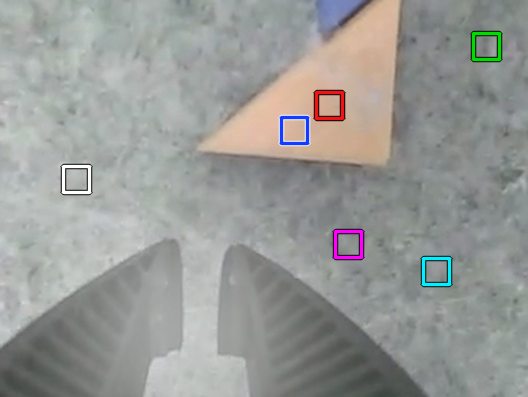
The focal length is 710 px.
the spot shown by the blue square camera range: 130 mm
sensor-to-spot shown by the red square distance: 130 mm
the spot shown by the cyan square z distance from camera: 147 mm
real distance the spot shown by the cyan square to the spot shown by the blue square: 44 mm
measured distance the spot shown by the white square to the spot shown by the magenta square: 55 mm
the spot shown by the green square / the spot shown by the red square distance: 37 mm
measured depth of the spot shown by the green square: 143 mm
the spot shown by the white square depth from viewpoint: 133 mm
